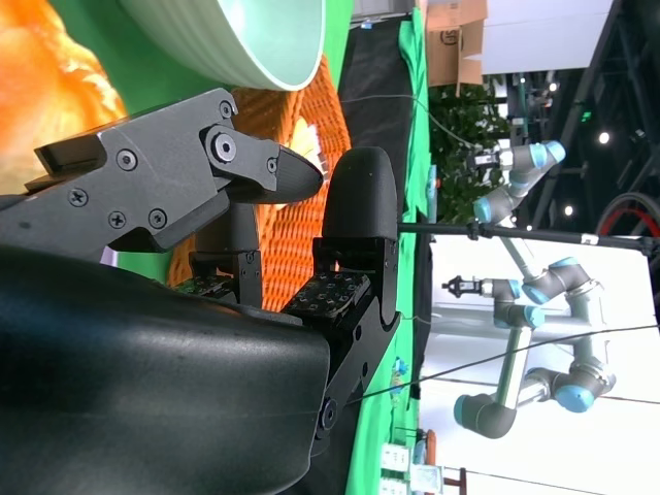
Q1. Can you tell how far the surface at 348,466 is from the camera? Answer in a sentence.
A1. The camera is 76.6 centimeters from the surface at 348,466.

Q2. How far from the surface at 567,235 is the surface at 300,402? Answer in a sentence.
A2. My estimate is 93.9 centimeters.

Q3. What depth does the camera see the surface at 300,402 at? Tell me briefly.
A3. 7.8 centimeters or so.

Q4. The surface at 547,254 is how far from the camera? Tell me briefly.
A4. Roughly 212.4 centimeters.

Q5. quick q: the surface at 573,220 under 300 centimeters from the cam? Return a boolean.
A5. false

